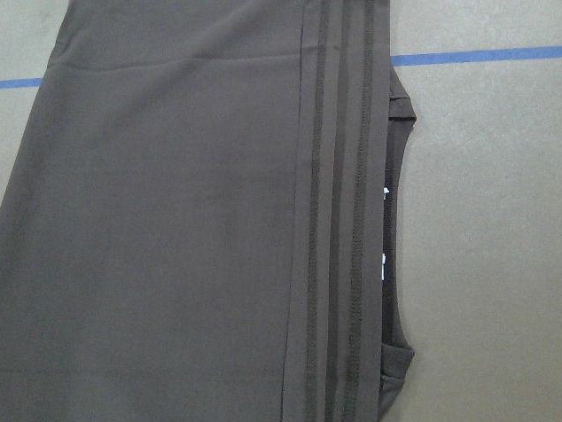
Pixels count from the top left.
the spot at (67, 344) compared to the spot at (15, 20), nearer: the spot at (67, 344)
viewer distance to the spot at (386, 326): 27.1 cm
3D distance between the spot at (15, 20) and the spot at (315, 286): 45.7 cm
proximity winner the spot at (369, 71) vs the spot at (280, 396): the spot at (280, 396)
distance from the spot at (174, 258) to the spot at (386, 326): 16.6 cm
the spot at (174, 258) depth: 32.1 cm
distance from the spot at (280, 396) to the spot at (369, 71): 25.5 cm
